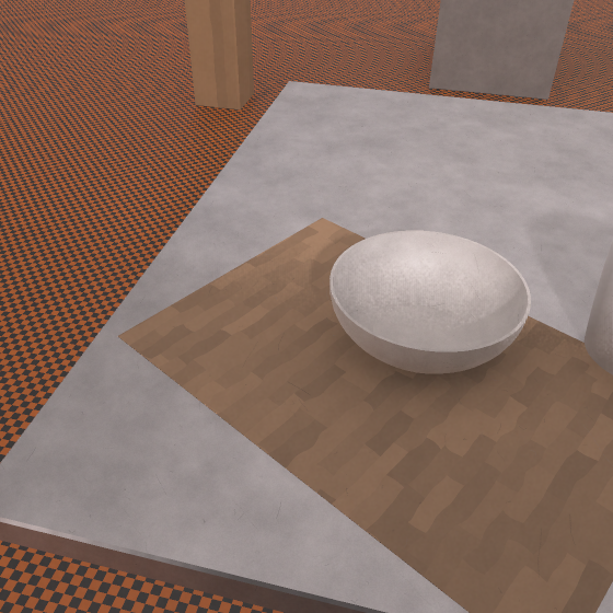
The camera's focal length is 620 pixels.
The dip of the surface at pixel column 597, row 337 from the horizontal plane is 85 deg.
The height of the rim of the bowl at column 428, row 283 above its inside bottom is 0.053m.
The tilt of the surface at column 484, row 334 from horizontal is 39 deg.
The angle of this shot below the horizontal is 39 deg.
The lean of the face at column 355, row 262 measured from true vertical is 15 deg.
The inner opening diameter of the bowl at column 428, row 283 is 0.151m.
